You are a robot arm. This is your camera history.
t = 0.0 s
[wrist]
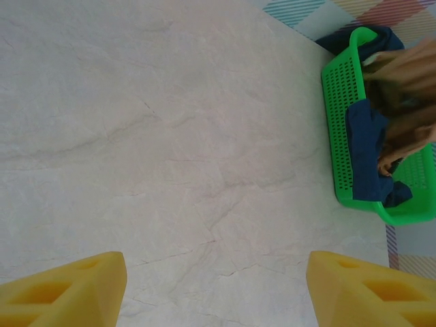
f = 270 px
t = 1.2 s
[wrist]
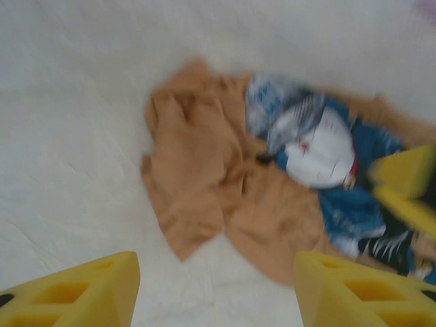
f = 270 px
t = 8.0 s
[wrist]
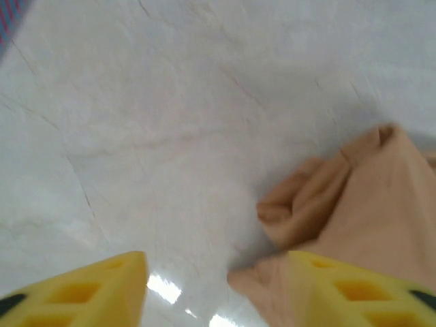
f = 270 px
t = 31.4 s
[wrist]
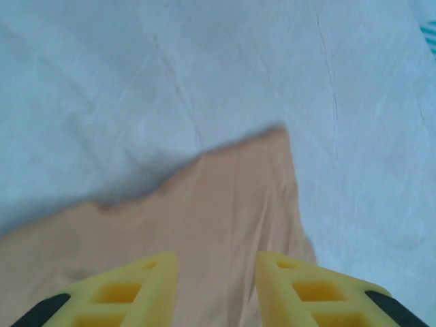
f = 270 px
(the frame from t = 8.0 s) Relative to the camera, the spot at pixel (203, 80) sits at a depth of 188 millimeters.
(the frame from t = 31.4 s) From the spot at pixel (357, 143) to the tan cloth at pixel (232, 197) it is 117 millimeters.
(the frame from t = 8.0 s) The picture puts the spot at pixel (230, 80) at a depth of 185 millimeters.
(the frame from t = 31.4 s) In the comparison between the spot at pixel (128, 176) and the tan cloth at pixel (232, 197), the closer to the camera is the spot at pixel (128, 176).
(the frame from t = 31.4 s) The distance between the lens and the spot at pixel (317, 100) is 192 millimeters.
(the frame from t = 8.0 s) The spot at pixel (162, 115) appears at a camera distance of 191 millimeters.
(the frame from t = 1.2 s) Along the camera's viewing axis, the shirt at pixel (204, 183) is 277 millimeters out.
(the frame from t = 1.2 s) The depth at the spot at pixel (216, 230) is 287 millimeters.
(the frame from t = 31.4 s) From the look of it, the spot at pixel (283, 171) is 189 millimeters from the camera.
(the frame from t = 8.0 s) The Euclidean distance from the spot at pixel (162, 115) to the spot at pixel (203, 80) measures 39 millimeters.
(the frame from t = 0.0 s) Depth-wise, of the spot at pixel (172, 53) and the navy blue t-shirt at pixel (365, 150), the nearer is the spot at pixel (172, 53).
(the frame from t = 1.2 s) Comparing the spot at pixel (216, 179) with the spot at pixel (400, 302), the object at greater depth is the spot at pixel (216, 179).
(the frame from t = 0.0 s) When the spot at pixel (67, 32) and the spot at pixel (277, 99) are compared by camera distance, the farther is the spot at pixel (277, 99).
